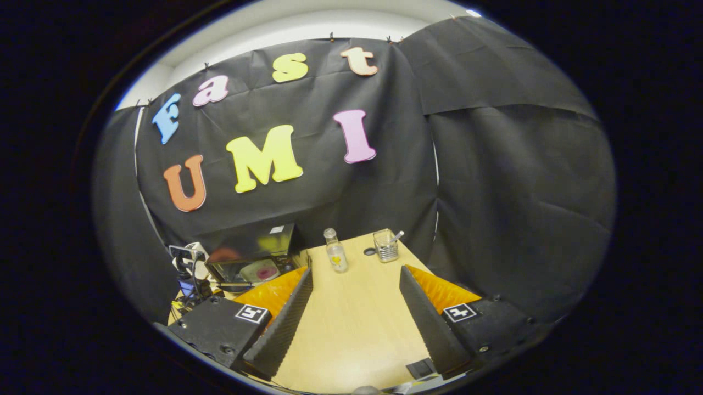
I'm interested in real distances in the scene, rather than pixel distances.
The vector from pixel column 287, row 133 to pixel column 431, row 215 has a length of 39 inches.
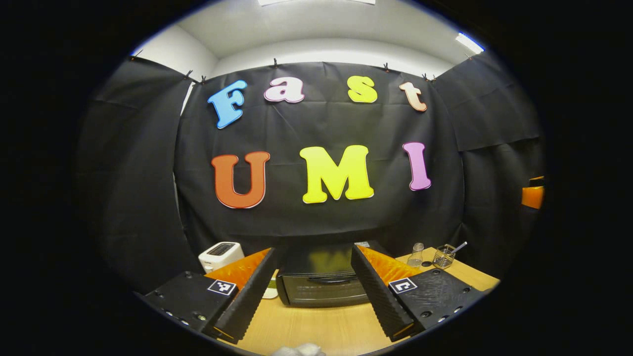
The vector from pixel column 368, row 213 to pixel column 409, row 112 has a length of 28 inches.
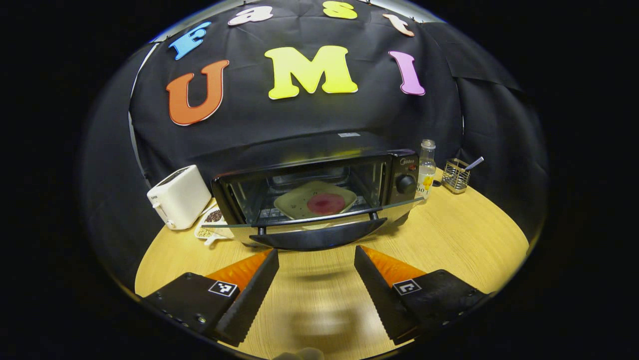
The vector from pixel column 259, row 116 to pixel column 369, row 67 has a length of 19 inches.
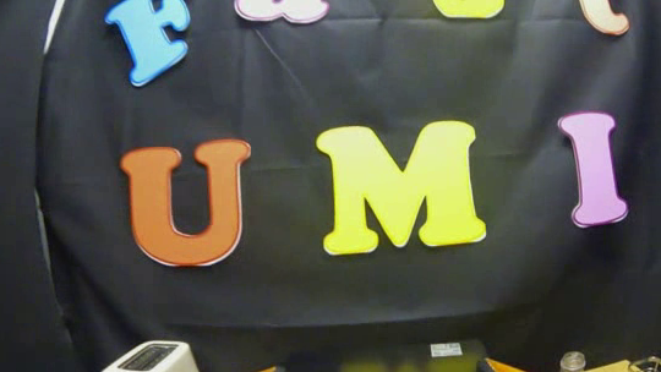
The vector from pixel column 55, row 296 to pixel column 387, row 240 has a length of 31 inches.
